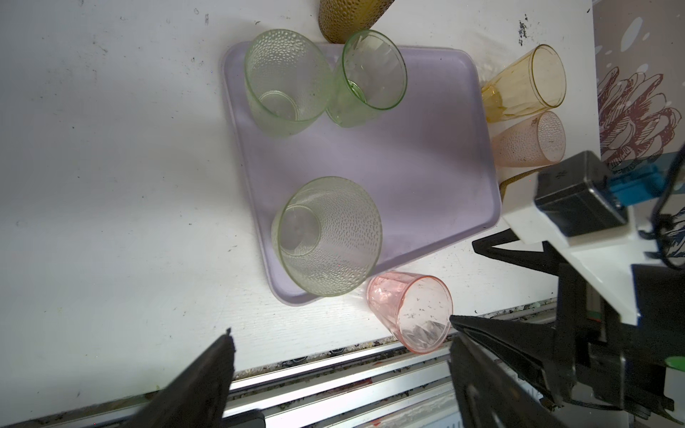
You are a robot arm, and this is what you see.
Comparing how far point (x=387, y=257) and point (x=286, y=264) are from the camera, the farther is point (x=387, y=257).
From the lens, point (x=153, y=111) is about 0.228m away.
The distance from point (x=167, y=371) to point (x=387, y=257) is 0.255m.
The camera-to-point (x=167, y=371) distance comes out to 0.224m.
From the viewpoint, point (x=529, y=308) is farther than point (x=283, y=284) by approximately 0.177m.
